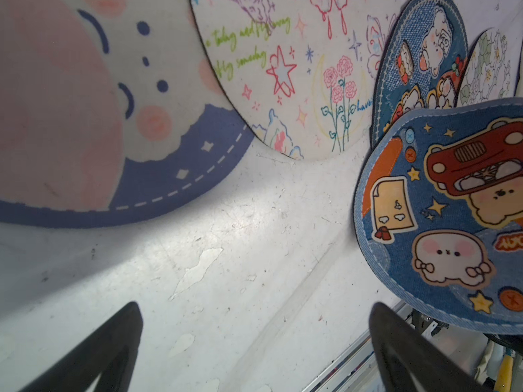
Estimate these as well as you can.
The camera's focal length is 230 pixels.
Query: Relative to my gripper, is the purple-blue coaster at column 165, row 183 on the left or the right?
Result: Hmm, left.
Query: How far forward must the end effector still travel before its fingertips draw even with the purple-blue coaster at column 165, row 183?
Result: 4.3 centimetres forward.
